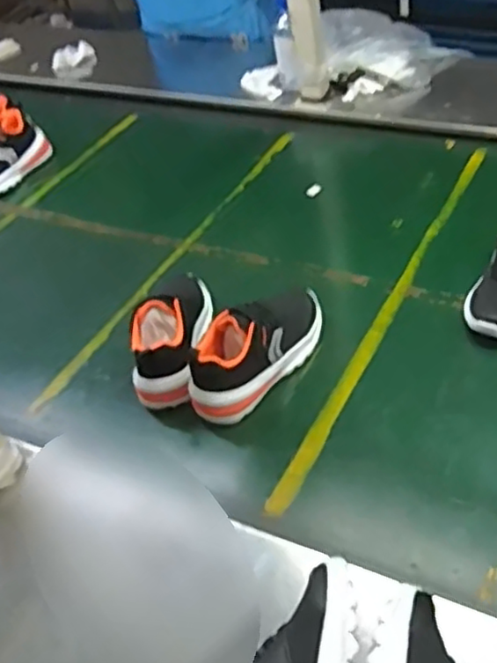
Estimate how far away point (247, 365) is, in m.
0.762
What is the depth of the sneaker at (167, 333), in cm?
82.9
